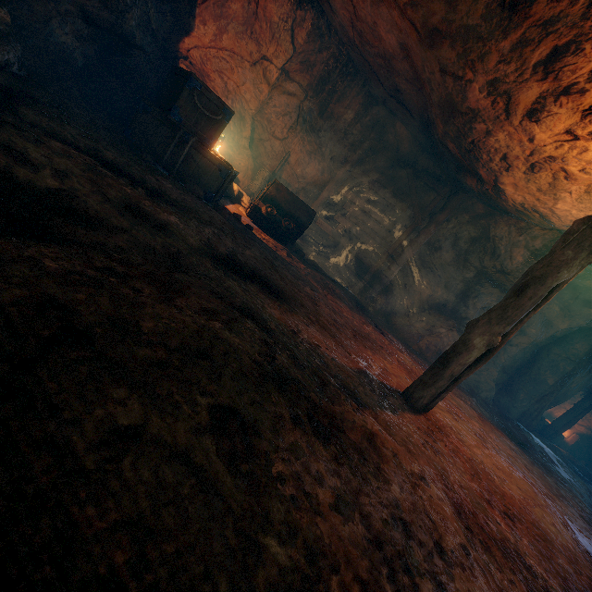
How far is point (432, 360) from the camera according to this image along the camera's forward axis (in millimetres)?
8977

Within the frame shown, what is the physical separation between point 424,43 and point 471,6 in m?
1.08

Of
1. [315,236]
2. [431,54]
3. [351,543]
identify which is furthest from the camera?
[315,236]

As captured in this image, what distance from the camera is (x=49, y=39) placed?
5301 mm

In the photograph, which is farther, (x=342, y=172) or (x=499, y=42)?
(x=342, y=172)

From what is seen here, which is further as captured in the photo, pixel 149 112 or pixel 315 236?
pixel 315 236

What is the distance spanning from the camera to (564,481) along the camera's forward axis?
21.9ft

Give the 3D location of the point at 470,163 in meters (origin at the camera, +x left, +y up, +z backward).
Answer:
(-4.08, 3.10, -6.92)

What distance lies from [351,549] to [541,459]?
31.6ft

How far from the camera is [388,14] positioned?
5633 millimetres

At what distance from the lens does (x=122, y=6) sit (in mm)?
5777

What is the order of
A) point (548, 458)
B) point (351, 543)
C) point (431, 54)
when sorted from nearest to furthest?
point (351, 543), point (431, 54), point (548, 458)

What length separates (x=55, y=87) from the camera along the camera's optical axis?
5.25m

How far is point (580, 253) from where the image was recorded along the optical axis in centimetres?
345

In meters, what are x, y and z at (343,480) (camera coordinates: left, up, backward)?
(-0.27, -1.06, -1.70)

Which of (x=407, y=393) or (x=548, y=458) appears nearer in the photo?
(x=407, y=393)

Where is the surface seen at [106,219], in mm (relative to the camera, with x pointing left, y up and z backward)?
(1663, 671, -2602)

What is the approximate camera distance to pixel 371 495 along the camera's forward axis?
1.76 metres

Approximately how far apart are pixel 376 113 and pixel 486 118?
5066 millimetres

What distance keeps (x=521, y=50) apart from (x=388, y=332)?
590 centimetres

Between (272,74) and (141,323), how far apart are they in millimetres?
9732

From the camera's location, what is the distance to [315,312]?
481cm

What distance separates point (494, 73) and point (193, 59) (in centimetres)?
762
